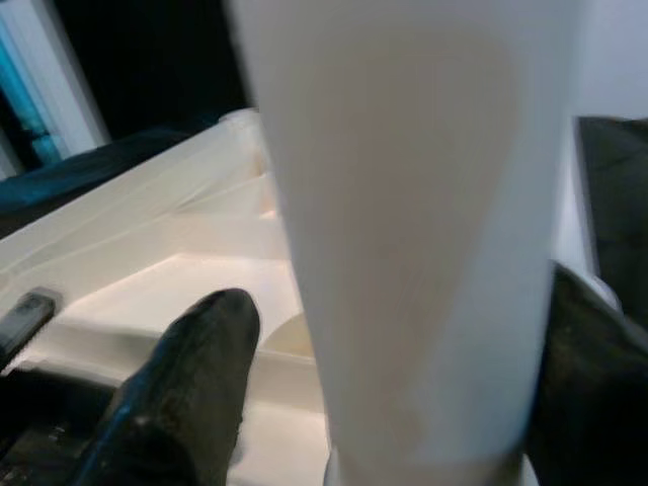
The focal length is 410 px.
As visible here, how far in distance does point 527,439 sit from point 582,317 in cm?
2.1

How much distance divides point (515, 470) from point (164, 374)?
59mm

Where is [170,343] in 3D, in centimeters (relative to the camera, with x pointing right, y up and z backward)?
(-2.6, -1.8, -6.9)

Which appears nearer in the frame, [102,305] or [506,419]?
[506,419]

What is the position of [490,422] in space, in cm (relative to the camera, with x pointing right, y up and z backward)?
(2.6, -2.9, -6.3)

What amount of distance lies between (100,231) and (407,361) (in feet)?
1.016

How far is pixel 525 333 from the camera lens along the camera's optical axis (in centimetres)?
6.1

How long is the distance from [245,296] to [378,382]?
1.51 inches

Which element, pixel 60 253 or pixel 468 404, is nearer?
pixel 468 404

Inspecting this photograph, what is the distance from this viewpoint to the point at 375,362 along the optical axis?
63 millimetres

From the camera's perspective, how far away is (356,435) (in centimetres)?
7.0

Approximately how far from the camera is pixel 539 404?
6.2 centimetres

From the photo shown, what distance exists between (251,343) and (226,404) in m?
0.015

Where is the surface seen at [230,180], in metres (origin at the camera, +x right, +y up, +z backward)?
(-0.091, 0.055, -0.401)

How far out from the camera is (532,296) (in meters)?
0.061

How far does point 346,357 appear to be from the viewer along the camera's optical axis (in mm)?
65

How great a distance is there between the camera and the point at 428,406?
6.3 centimetres

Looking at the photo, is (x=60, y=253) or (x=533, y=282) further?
(x=60, y=253)

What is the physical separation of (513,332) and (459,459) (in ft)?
0.077

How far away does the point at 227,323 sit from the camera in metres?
0.077

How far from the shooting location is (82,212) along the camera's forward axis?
32.7 cm
